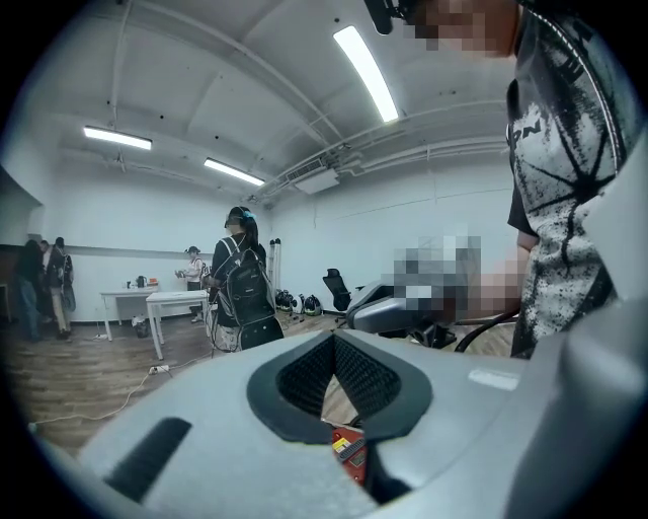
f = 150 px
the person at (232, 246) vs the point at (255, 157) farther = the point at (255, 157)
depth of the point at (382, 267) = 286 cm
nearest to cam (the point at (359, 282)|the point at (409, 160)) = the point at (409, 160)
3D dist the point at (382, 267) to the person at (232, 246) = 257 cm
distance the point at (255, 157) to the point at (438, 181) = 387 cm
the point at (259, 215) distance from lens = 468 cm
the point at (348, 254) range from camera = 328 cm
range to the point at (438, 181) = 229 cm
